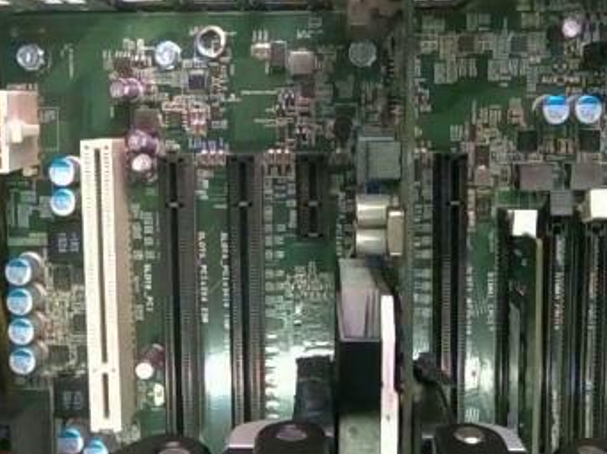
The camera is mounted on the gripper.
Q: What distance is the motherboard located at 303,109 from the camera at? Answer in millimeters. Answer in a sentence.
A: The distance between the lens and the motherboard located at 303,109 is 210 mm.
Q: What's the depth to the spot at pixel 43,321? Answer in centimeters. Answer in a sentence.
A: The range from the camera to the spot at pixel 43,321 is 22.2 cm.
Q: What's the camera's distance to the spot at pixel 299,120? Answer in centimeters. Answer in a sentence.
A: Along the camera's viewing axis, the spot at pixel 299,120 is 21.0 cm out.
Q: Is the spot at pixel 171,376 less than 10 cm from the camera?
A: nope
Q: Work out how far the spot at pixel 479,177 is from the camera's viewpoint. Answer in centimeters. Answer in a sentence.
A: The distance between the lens and the spot at pixel 479,177 is 20.9 cm.
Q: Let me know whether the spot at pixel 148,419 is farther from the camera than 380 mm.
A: nope
